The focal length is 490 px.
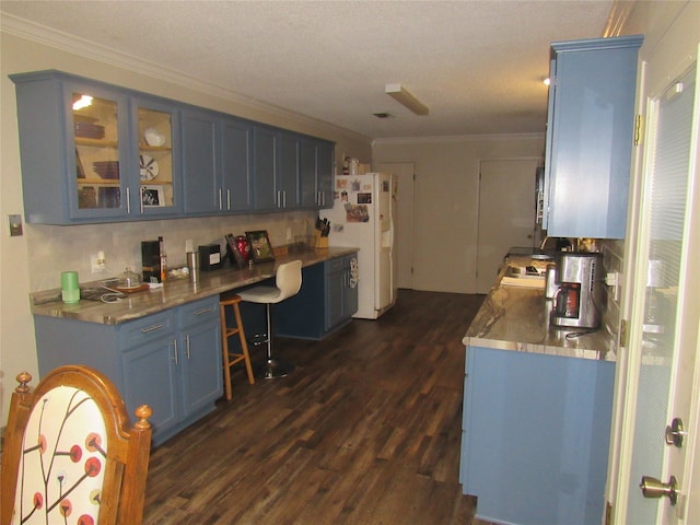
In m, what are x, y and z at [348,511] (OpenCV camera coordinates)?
(-0.01, 1.21, 2.38)

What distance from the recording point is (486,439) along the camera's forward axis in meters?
2.28

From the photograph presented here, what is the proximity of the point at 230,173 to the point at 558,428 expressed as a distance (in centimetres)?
299

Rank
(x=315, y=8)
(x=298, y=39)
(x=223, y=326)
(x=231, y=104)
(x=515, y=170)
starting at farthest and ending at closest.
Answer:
(x=515, y=170) → (x=231, y=104) → (x=223, y=326) → (x=298, y=39) → (x=315, y=8)

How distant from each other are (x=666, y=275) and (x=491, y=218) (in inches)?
244

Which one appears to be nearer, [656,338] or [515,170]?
[656,338]

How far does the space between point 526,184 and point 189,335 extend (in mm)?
5573

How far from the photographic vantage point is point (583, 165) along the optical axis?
2.03 m

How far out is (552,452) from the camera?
2166 mm

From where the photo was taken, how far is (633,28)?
6.78 feet

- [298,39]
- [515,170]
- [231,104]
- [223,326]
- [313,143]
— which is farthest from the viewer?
[515,170]

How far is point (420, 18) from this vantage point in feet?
8.21

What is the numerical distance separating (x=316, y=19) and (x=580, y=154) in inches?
57.3

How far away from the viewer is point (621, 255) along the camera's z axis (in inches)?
81.4

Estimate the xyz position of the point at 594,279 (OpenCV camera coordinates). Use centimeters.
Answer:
(119, 8, 238)

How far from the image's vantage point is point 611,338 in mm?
2172

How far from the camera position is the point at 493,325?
2469 millimetres

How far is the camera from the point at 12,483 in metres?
1.29

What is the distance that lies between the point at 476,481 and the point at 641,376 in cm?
105

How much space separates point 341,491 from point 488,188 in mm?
5670

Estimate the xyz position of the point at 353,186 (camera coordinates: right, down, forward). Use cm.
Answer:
(5, -90, 580)

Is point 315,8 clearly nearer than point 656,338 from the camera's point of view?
No

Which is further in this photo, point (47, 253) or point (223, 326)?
point (223, 326)
